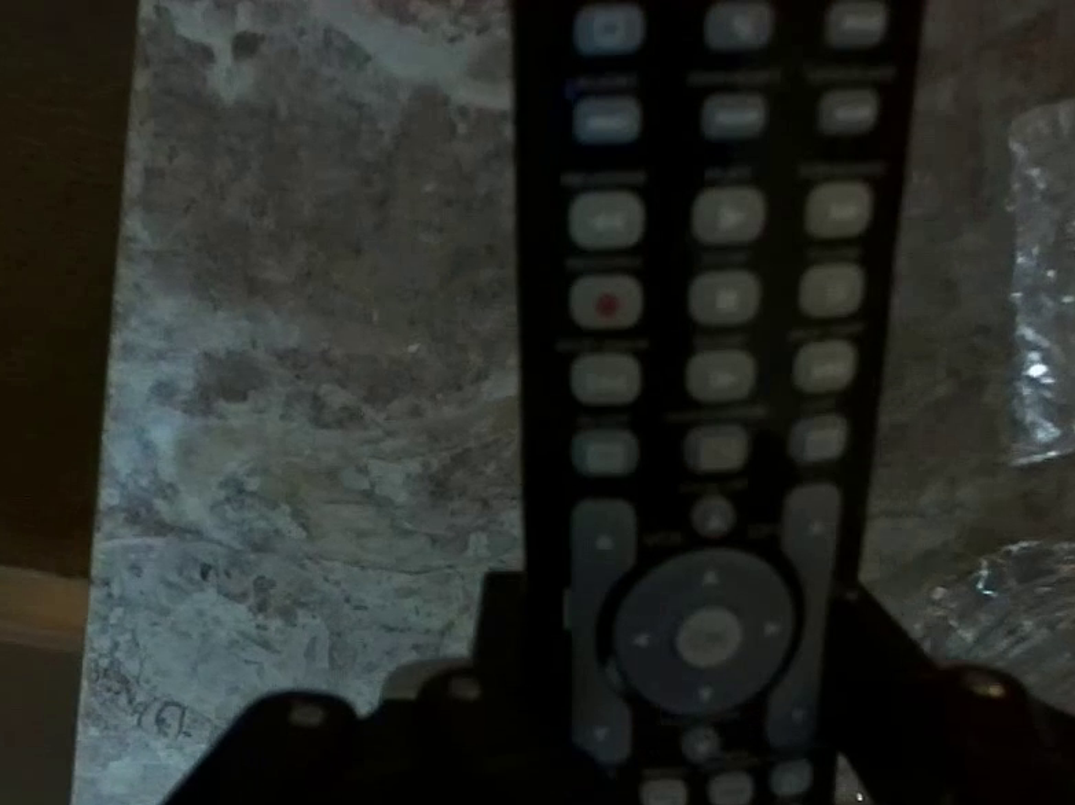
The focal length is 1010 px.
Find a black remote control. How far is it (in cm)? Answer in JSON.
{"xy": [712, 114], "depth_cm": 11.6}
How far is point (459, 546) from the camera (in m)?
0.26
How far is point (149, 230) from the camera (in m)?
0.22
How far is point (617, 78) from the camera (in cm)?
11.3
